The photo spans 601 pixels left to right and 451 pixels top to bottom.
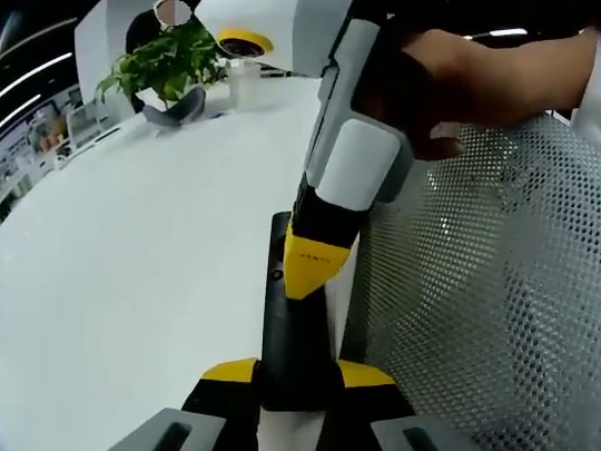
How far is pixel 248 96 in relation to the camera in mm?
515

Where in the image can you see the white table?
(132, 246)

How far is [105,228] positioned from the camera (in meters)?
0.215

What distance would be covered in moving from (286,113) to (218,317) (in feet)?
1.616

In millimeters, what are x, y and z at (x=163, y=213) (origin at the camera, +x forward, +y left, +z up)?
(230, 152, 16)

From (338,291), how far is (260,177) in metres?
0.173

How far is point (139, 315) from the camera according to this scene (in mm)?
137

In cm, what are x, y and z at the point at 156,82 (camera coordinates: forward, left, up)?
(45.3, 37.8, 38.7)

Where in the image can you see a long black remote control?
[291,302]

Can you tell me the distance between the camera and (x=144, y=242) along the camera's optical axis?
196mm

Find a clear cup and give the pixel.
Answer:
(244, 81)

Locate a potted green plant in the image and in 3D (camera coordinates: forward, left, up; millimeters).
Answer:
(166, 62), at (421, 338, 424)

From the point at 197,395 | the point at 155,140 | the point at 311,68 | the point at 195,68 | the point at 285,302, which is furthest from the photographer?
the point at 195,68

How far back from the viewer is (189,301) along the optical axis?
0.149 metres

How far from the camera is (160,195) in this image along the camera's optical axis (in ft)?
0.848

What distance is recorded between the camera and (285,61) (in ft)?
0.321

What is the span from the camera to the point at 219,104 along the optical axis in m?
0.666

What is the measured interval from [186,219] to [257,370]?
0.572ft

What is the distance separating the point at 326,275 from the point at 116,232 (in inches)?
9.77

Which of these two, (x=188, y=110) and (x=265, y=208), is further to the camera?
(x=188, y=110)

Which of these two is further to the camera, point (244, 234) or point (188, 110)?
point (188, 110)
